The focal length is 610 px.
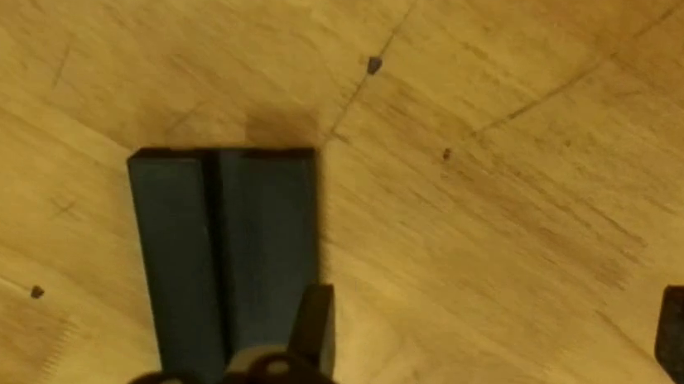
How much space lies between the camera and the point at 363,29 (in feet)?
0.689

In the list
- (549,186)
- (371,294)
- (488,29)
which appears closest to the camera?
(488,29)

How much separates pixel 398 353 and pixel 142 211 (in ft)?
0.395

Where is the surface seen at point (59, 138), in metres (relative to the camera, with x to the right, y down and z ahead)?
(-0.102, -0.019, 0.229)

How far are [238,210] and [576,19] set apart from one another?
136 mm

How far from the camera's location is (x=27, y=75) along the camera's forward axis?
0.726 feet

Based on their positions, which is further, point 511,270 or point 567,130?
point 511,270

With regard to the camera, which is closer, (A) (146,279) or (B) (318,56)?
(B) (318,56)

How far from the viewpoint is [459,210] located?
0.234 meters

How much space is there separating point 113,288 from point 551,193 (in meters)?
0.179

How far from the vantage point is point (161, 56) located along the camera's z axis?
0.217m

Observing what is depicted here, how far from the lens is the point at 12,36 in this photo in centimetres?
21.7

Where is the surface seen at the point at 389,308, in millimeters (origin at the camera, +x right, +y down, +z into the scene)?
(20, 49, 251)

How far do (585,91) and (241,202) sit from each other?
13.0cm

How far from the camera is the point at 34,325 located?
25.9cm

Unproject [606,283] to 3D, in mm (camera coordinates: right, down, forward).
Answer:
(109, 38, 243)

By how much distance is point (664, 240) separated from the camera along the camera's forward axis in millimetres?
235

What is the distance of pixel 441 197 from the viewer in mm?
232

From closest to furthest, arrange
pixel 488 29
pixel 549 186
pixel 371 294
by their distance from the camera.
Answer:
pixel 488 29, pixel 549 186, pixel 371 294

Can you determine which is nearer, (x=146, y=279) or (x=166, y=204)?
(x=166, y=204)

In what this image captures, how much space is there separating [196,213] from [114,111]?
0.047 metres

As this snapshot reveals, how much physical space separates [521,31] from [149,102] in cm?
13.3

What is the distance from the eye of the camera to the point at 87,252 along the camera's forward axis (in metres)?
0.246
